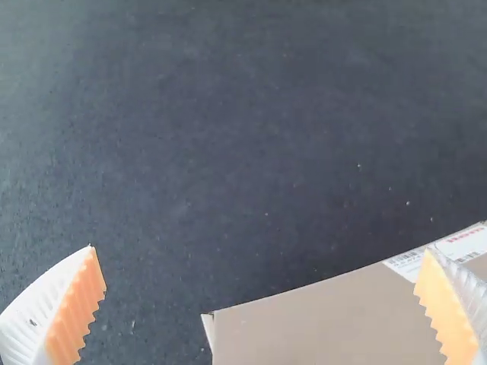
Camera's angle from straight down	25°
